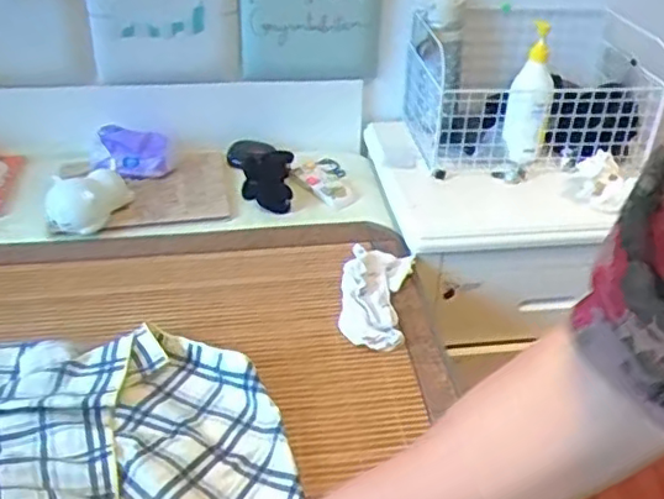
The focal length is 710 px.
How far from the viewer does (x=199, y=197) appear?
1193 millimetres

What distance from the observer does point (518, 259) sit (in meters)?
1.117

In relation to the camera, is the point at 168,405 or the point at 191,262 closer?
the point at 168,405

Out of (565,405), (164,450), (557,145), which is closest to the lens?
(565,405)

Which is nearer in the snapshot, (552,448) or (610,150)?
(552,448)

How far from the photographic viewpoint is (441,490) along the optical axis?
402 millimetres

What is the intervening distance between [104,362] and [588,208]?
30.08 inches

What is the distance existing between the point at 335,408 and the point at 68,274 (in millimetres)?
467

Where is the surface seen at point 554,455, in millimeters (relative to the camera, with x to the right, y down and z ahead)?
(120, 110, 382)

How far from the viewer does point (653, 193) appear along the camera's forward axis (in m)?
0.326

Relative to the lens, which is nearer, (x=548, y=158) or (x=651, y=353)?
(x=651, y=353)

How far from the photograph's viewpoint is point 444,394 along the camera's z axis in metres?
0.861

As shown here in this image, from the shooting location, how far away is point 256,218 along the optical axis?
1.172m

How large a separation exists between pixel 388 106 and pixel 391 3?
0.650 feet

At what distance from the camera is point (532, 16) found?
134.2 centimetres

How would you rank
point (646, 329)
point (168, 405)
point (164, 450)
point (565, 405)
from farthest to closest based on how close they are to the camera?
point (168, 405) > point (164, 450) > point (565, 405) > point (646, 329)

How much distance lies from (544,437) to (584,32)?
1177 mm

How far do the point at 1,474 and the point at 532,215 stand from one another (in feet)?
2.685

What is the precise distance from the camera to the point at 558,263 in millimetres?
1145

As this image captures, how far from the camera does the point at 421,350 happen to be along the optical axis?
912mm

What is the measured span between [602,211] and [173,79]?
80.5 cm

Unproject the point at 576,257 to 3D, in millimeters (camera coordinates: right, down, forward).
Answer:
(394, 13, 1146)

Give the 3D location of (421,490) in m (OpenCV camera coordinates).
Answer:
(0.051, 0.137, 0.405)
